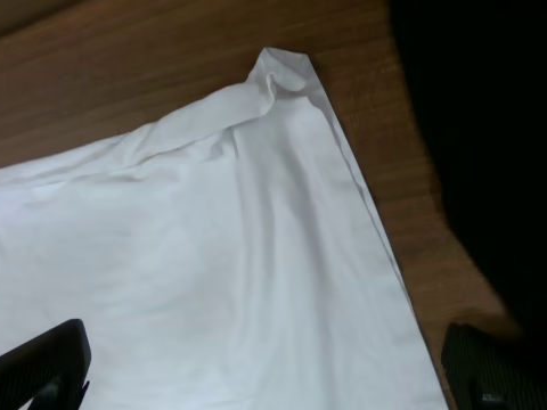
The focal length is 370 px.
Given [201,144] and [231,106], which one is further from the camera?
[201,144]

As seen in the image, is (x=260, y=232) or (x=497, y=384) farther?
(x=260, y=232)

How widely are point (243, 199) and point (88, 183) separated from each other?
14.8 cm

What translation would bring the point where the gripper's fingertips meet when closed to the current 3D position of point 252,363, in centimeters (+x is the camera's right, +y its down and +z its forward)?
(-1.7, 9.5, 20.7)

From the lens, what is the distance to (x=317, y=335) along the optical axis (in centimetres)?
29.0

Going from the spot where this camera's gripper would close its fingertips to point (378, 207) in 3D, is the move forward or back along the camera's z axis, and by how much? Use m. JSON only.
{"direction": "forward", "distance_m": 0.186}

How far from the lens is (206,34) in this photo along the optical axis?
31.0 cm

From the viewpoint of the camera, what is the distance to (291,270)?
29.5 cm

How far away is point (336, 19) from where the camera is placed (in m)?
0.29

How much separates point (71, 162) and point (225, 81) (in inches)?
6.39

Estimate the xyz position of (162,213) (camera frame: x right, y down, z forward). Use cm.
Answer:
(-9.6, 0.7, 31.9)

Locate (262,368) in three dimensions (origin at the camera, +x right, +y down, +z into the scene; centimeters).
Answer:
(-0.9, 13.3, 30.0)

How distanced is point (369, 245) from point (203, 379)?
0.587ft

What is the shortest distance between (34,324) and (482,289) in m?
0.39

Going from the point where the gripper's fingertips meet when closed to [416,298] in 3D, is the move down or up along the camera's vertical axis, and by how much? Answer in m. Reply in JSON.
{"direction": "down", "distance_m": 0.035}

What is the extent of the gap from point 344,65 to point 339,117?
0.04 metres

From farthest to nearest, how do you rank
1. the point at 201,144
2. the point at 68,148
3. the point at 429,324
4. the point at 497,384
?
the point at 68,148
the point at 201,144
the point at 429,324
the point at 497,384

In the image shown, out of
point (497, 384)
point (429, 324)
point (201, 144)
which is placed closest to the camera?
point (497, 384)

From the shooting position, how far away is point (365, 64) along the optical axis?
0.28 metres

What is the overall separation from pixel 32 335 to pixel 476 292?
0.39 meters

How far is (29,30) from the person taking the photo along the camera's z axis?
1.144ft

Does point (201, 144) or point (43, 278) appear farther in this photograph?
point (43, 278)

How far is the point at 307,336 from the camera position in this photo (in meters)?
0.29

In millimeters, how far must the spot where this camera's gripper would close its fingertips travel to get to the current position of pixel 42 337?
52

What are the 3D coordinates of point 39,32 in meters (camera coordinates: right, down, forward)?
(-0.222, -0.164, 0.346)

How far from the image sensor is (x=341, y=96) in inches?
11.28

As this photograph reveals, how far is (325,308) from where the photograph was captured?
0.948 feet
